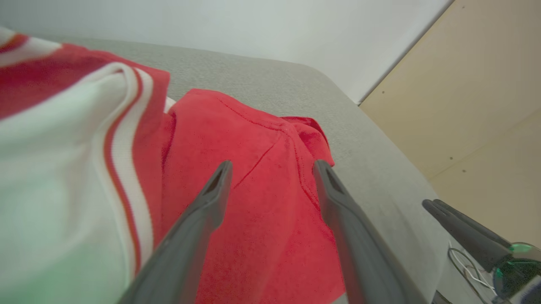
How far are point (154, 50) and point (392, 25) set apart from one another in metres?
0.919

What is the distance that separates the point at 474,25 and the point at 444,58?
0.426 ft

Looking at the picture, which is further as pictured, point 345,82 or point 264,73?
point 345,82

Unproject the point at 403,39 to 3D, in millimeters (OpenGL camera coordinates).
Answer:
(612, 559, -918)

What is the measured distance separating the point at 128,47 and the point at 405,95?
1.016 meters

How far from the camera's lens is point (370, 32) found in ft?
2.492

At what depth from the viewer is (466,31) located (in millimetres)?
695

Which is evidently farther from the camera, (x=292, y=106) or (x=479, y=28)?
(x=479, y=28)

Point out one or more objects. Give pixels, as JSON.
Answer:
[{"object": "red cloth", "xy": [254, 135]}]

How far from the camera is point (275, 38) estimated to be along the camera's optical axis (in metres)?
0.575

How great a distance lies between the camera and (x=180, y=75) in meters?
0.249

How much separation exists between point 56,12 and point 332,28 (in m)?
0.677

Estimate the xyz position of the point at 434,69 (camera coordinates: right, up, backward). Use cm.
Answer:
(64.9, 36.3, -78.9)

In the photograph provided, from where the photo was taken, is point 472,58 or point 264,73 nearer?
point 264,73

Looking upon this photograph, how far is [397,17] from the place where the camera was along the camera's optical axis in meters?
0.766

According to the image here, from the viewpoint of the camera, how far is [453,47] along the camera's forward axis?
73.1 cm

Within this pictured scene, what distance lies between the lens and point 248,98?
29.2 cm

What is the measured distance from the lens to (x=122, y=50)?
0.745 ft
